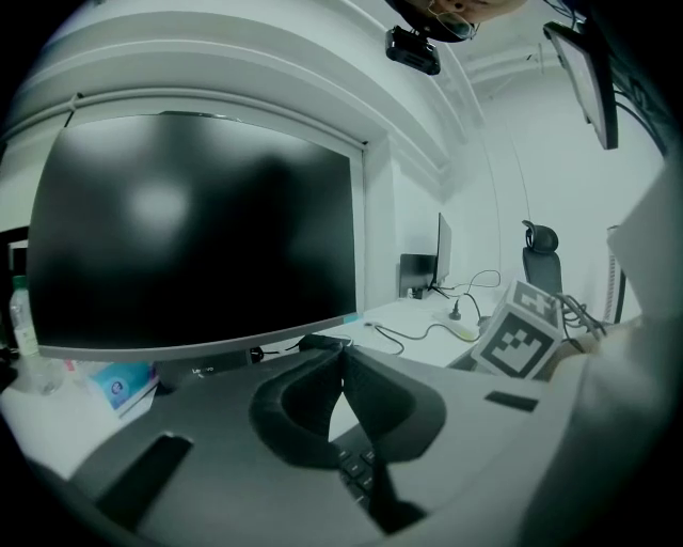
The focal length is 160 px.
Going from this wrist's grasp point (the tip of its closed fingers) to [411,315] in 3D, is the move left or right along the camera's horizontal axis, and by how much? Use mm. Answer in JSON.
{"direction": "right", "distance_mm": 263}

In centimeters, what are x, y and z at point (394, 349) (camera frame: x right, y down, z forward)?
(13.2, 19.8, 37.0)

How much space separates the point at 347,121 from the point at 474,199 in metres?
1.31

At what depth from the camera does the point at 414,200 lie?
3.315 feet

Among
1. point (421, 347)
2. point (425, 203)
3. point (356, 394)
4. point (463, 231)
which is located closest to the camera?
point (356, 394)

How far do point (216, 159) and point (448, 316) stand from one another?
29.95 inches

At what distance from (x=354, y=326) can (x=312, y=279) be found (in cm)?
32.2

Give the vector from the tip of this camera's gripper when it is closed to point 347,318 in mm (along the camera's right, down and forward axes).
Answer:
(2, 32, 171)

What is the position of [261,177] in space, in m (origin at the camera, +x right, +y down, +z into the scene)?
(-0.106, -0.124, 0.184)

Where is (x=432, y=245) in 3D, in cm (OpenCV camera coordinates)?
(76.1, -21.7, 123.2)

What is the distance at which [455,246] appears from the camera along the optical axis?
135.8 cm

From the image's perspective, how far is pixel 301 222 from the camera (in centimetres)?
22.3

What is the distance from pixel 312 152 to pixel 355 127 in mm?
868

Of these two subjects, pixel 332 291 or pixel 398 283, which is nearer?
pixel 332 291

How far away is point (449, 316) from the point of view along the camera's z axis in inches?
20.77

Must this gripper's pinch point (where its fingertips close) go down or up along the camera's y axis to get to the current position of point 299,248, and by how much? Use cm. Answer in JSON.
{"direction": "up", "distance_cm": 8.6}

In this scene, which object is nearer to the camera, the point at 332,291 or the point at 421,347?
the point at 332,291

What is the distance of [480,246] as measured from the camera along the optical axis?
1180mm

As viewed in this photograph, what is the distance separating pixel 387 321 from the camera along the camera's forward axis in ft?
1.77

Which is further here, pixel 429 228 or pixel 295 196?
pixel 429 228

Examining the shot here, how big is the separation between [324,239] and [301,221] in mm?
46

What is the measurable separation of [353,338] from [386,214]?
0.71 m

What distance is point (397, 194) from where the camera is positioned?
0.85 metres

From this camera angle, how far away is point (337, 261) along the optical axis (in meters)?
0.26

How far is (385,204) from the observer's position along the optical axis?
86.7cm

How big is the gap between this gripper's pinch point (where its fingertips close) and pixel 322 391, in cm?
3.9

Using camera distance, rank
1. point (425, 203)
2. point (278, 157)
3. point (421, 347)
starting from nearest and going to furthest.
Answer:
point (278, 157) < point (421, 347) < point (425, 203)
